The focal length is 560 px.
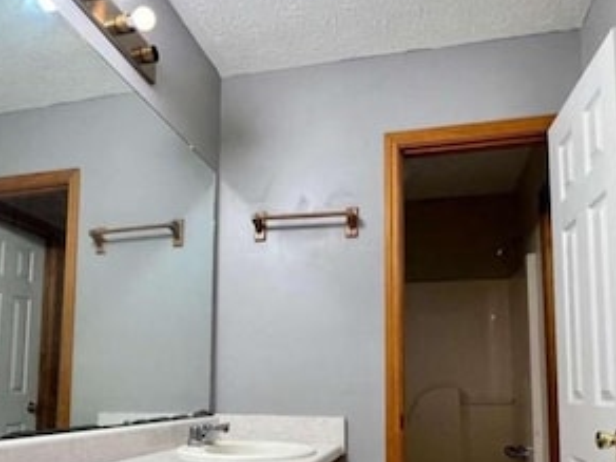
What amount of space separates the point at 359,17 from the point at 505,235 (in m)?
2.13

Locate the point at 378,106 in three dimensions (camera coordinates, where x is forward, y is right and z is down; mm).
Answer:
(2392, 280, -471)

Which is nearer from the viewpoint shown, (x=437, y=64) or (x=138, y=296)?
(x=138, y=296)

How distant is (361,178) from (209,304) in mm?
798

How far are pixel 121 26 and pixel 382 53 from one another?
1.08 meters

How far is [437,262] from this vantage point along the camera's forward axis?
3.94 meters

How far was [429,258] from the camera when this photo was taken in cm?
395

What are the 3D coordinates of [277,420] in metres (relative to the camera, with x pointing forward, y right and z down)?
(2.09, -0.12, 0.75)

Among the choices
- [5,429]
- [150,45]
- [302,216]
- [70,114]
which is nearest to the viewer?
[5,429]

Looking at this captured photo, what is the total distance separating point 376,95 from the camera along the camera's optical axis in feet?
7.89

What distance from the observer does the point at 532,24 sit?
2.27 meters

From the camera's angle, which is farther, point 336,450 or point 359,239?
point 359,239

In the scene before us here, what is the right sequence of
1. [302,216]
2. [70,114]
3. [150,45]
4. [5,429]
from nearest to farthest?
[5,429]
[70,114]
[150,45]
[302,216]

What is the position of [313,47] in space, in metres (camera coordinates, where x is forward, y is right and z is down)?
(2.40, 0.02, -0.70)

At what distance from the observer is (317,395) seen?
210 cm

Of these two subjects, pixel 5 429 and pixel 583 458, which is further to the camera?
pixel 583 458

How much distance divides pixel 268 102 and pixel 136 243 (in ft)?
3.09

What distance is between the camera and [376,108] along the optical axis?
239 cm

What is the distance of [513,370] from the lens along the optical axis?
356 centimetres

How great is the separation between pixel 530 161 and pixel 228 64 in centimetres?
177

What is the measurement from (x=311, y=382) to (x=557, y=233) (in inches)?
40.7

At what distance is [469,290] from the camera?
385cm

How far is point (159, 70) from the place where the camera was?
2054mm
